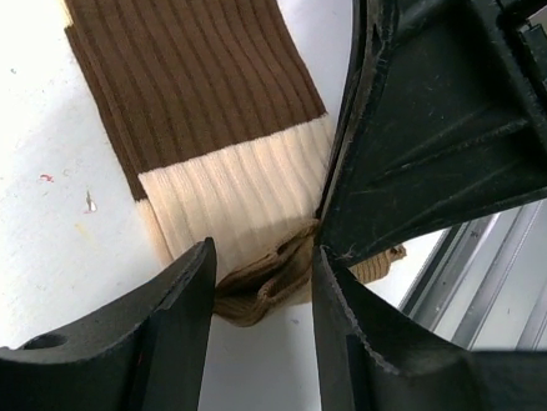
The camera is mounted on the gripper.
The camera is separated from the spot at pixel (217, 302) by 16.2 cm.
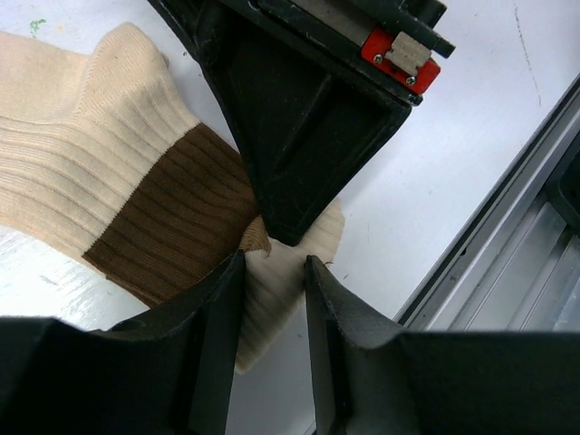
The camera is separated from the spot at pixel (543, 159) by 24.8 cm.
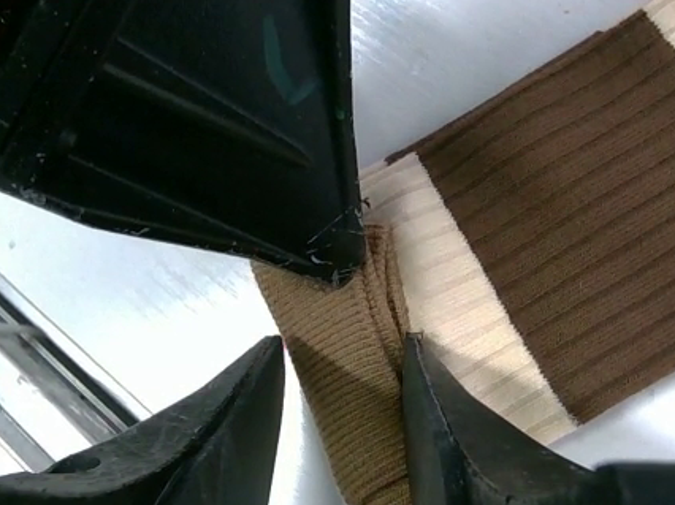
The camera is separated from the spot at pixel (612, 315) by 14.0 cm.
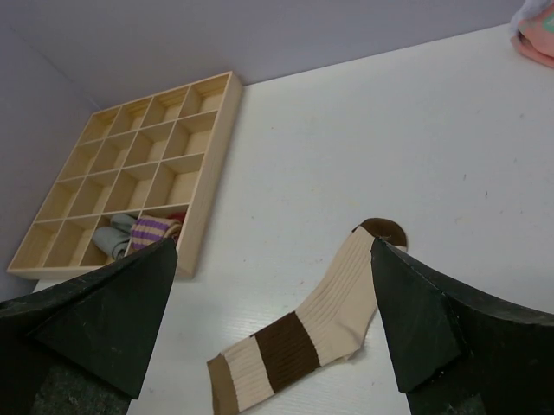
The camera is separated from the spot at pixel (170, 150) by 69.9 cm.
